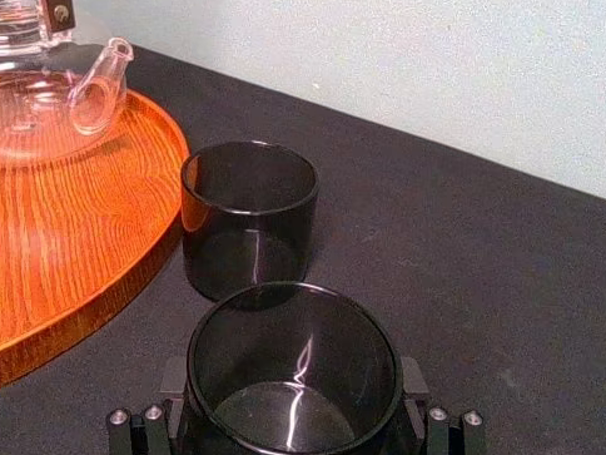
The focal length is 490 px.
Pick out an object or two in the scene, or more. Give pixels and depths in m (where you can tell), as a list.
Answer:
- desk [535, 280]: 0.285 m
- small dark glass [293, 349]

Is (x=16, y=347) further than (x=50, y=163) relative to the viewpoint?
No

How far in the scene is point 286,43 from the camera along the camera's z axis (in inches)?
17.70

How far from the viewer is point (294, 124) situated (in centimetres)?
41.6

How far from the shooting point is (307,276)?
268 millimetres

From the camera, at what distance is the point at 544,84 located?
0.36 metres

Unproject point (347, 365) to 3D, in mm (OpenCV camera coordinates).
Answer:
(17, 52, 189)

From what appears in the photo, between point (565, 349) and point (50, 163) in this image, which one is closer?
point (565, 349)

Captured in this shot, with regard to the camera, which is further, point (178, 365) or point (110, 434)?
point (178, 365)

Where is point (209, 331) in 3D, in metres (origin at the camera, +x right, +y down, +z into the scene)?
(-0.034, 0.037, 0.175)

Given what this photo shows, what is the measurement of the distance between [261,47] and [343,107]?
99 millimetres

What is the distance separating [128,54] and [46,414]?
194 millimetres

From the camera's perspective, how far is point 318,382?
198 millimetres

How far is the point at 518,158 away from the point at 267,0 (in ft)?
0.83

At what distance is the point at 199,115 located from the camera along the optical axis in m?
0.41

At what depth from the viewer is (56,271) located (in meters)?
0.24

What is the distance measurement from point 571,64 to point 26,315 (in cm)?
37.1

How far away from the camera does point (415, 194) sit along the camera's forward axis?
345 mm
